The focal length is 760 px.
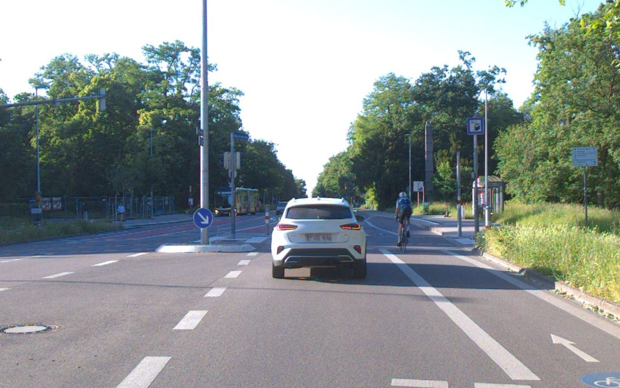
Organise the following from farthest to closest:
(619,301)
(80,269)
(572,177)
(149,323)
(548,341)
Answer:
1. (572,177)
2. (80,269)
3. (619,301)
4. (149,323)
5. (548,341)

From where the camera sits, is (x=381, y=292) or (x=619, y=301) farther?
(x=381, y=292)

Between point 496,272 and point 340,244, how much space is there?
3.66m

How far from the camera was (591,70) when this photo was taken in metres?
60.3

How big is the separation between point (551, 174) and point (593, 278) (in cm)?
5554

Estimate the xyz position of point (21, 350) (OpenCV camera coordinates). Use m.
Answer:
(-2.86, 1.48, 7.57)

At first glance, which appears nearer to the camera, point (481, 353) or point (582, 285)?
point (481, 353)

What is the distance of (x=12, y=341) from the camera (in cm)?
793

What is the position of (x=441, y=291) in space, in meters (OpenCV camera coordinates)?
(2.12, 1.49, 12.16)

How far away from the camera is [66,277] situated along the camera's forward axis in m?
14.7

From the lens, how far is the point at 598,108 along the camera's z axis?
197 feet

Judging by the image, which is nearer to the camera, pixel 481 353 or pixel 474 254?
pixel 481 353

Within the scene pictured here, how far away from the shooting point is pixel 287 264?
13.4 meters

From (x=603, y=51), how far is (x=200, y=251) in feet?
165

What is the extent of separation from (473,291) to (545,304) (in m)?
1.41

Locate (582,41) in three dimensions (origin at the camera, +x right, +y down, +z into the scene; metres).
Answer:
(22.77, -12.12, 62.70)

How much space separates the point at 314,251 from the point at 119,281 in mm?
3608

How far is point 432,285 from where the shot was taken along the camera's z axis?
12.9 metres

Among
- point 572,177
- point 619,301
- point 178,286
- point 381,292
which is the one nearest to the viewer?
point 619,301

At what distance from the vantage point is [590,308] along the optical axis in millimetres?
10498

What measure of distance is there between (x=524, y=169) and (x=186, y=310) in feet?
208

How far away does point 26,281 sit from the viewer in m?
14.0

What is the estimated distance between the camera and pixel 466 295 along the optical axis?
11787 mm
